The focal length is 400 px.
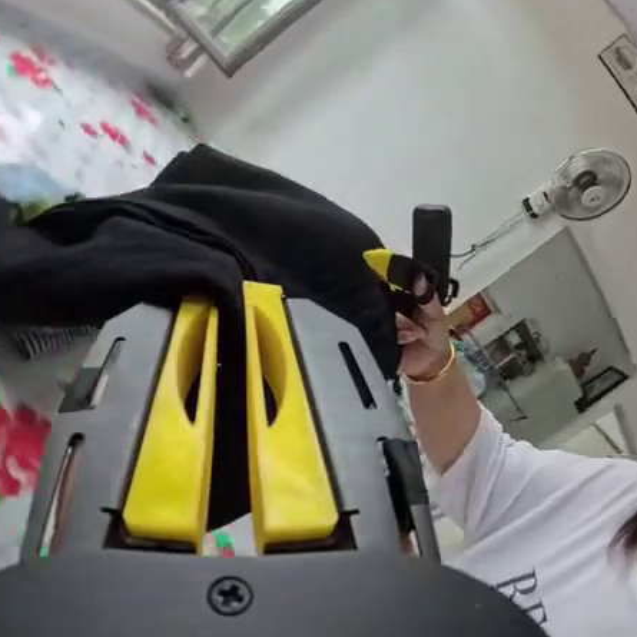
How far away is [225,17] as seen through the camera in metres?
2.020

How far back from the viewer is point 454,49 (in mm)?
2054

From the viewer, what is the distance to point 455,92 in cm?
214.1

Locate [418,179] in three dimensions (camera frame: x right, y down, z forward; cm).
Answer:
(63.4, -82.7, 235.7)

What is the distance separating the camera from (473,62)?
6.760 feet

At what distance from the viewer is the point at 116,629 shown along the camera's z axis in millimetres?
41

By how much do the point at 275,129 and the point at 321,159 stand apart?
359mm

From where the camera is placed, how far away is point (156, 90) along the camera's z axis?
2.115m

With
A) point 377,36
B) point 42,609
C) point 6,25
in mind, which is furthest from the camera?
point 377,36

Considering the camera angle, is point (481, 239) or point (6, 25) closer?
point (6, 25)

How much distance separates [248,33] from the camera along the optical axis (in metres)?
1.982

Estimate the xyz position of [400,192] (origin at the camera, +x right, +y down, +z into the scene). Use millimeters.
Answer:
(520, -760, 2403)

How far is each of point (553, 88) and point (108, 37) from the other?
2.542 m

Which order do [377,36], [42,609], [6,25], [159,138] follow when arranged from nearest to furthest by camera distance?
1. [42,609]
2. [6,25]
3. [159,138]
4. [377,36]

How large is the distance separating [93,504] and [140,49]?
2.446m

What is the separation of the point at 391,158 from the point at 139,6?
1669mm

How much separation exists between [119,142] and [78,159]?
37.4cm

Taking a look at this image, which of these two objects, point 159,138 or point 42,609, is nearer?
point 42,609

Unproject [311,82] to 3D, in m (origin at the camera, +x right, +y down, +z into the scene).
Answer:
(0.005, -1.466, 2.262)

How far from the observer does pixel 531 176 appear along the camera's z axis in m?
2.201

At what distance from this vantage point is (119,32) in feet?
5.042

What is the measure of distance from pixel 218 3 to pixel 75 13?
104.2 cm
